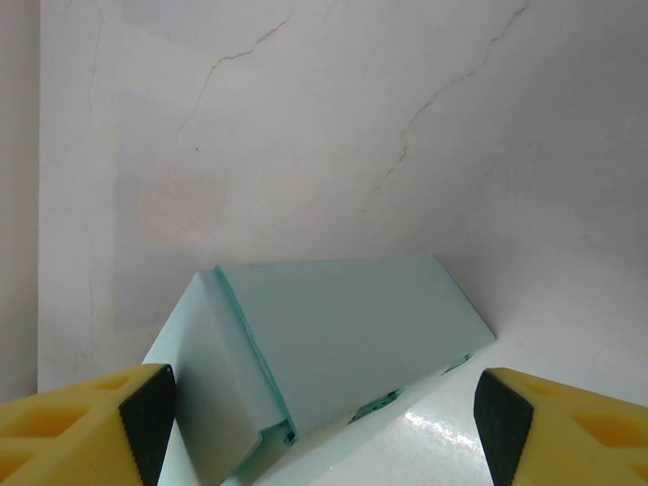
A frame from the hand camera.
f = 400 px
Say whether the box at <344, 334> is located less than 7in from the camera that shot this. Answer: Yes
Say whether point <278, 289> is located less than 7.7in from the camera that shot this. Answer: Yes
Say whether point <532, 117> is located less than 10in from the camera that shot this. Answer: Yes
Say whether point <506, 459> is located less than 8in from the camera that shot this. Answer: Yes
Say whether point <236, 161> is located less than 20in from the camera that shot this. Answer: Yes
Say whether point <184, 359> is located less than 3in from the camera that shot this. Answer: No
